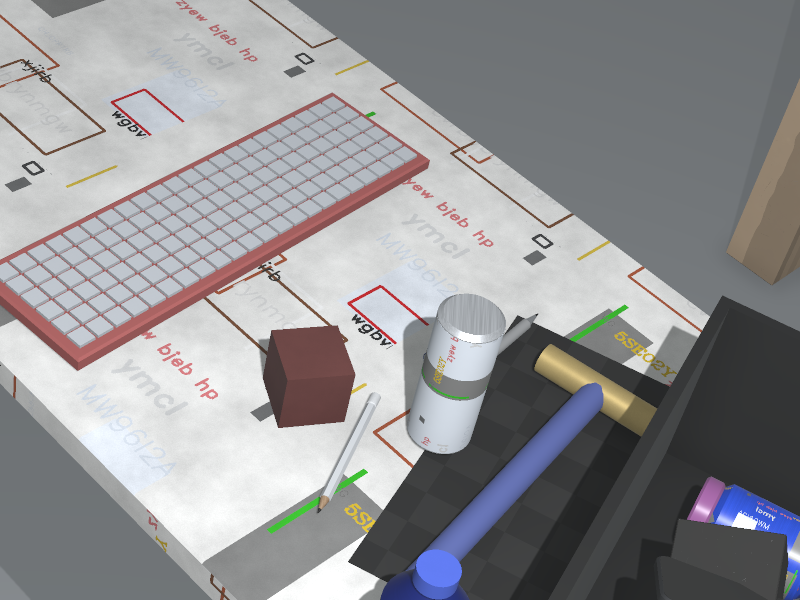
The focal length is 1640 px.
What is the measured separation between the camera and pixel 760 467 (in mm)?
1314

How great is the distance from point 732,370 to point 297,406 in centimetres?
34.0

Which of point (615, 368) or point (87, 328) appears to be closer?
point (87, 328)

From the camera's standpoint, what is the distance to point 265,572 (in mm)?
1193

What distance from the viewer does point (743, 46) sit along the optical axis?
11.317ft

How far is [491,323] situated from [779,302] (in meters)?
1.725

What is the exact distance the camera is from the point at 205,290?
138.2cm

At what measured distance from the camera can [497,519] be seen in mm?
1250

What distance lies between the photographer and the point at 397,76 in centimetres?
313.8

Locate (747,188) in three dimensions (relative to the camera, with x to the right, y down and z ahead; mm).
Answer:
(654, -210, 3081)

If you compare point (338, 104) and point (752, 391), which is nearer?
point (752, 391)

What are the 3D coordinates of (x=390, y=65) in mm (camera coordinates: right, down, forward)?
(-18, -453, 3161)

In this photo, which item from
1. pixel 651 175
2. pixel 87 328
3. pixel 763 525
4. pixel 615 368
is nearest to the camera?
pixel 763 525

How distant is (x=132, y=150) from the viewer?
4.971 feet

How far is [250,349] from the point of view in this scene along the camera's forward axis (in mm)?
1355

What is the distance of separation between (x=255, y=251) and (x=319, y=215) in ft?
0.266

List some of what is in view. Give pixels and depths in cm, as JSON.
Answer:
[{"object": "can", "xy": [455, 373], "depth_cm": 124.2}, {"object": "keyboard", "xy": [200, 228], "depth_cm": 142.8}]

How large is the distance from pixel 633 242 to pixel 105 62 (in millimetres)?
1478
